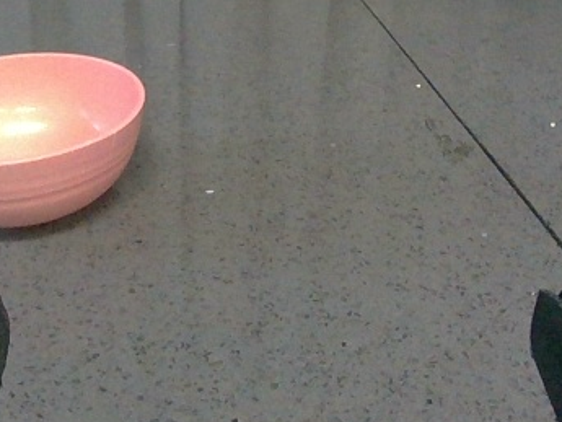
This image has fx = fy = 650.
> Where along the depth axis is the bowl at pixel (8, 139), counting from the camera? Measure in millimetres. Digits only.
371
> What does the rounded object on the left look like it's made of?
It looks like it's made of plastic.
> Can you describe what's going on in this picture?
A pink bowl sits at the left edge of the view on a grey, speckled surface with a dark seam running across the upper right. Dark tips, probably parts of the gripper, poke in at the lower left and right edges. The rest of the surface is mostly clear apart from a few tiny pale specks and a faint smudge.
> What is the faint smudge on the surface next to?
The smudge is next to the dark line that runs diagonally across the surface.
